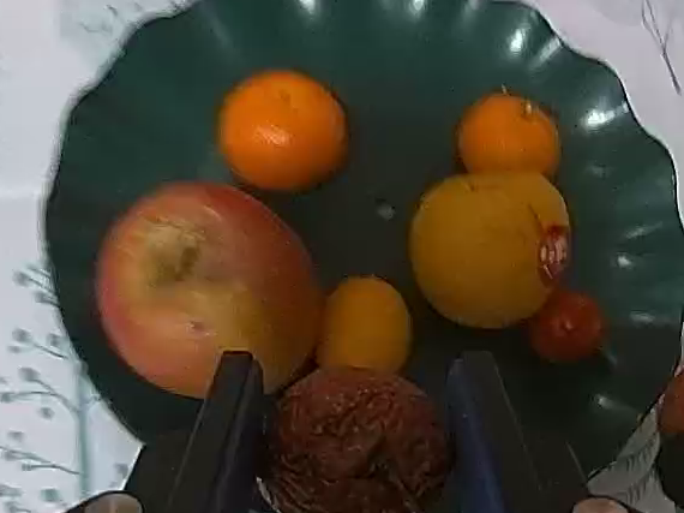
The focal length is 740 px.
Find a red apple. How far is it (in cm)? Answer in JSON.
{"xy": [198, 273], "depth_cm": 20.0}
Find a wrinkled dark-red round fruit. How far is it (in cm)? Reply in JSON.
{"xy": [358, 457], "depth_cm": 10.4}
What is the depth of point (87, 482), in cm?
22.2
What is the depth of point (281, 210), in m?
0.279
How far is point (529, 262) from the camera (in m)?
0.227
